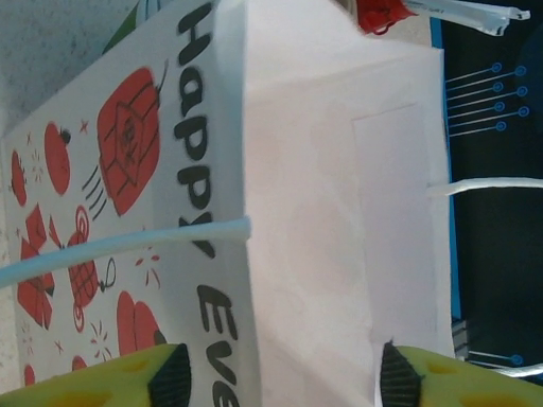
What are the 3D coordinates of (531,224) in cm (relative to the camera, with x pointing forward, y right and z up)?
(71.3, 46.0, -3.7)

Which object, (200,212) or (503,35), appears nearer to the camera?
(200,212)

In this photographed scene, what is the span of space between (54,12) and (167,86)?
264 millimetres

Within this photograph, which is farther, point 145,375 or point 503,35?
point 503,35

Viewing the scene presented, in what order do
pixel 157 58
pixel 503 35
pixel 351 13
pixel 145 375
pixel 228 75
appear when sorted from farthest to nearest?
pixel 503 35
pixel 351 13
pixel 157 58
pixel 228 75
pixel 145 375

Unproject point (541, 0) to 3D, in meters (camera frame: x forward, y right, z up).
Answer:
(0.706, 0.467, 0.351)

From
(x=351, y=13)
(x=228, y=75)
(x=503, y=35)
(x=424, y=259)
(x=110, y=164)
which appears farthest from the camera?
(x=503, y=35)

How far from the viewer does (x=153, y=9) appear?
0.246m

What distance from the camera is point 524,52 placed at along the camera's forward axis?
726 millimetres

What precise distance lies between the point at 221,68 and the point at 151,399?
0.078 meters

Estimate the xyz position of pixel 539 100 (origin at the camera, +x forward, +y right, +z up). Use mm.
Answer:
(707, 467, 180)

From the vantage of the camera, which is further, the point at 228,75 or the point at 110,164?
the point at 110,164

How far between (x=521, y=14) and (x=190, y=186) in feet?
1.621

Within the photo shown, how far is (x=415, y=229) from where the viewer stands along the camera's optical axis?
7.28 inches

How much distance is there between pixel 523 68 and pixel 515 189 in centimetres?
21.6

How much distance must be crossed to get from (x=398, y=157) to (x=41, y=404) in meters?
0.161

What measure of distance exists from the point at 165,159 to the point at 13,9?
26.7 cm

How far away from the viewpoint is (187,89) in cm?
11.8

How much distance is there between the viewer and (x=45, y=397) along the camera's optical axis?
0.214 feet

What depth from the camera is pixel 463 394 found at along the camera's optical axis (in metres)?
0.066

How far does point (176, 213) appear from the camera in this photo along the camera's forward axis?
124mm

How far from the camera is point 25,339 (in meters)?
0.270

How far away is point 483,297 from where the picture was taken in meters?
0.769
